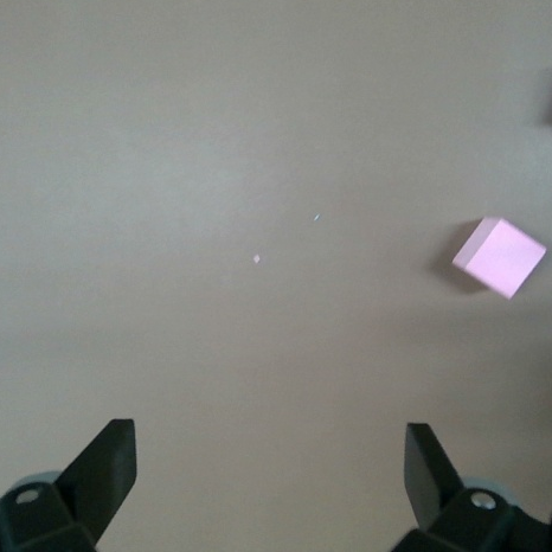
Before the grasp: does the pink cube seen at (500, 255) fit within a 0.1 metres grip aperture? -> Yes.
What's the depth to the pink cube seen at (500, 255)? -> Approximately 0.485 metres.
